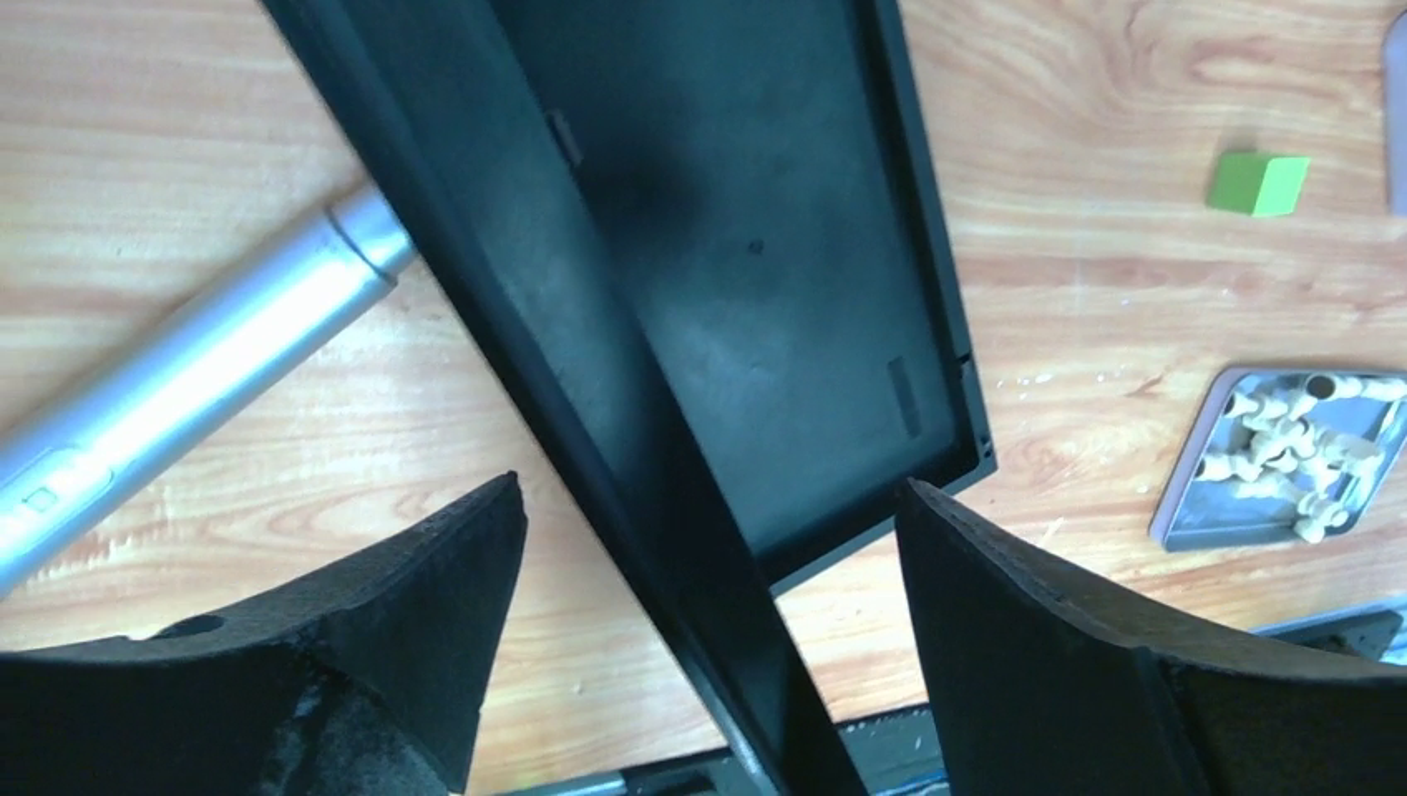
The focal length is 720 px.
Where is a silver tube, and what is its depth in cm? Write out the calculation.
Position in the image: (125, 423)
Edge pixels: (146, 338), (215, 427)
Size in pixels = √((215 − 146)² + (427 − 338)²) = 113 px
Actual size ≈ 3.1 cm
Distance = focal length × actual size / size in pixels = 720 × 3.1 / 113 = 19.8 cm
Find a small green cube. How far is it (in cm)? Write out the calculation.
Position in the image: (1258, 183)
Edge pixels: (1254, 216), (1260, 153)
Size in pixels = √((1260 − 1254)² + (216 − 153)²) = 63 px
Actual size ≈ 2.7 cm
Distance = focal length × actual size / size in pixels = 720 × 2.7 / 63 = 30.9 cm
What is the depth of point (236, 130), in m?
0.21
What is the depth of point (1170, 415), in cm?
40.0
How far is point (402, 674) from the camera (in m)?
0.09
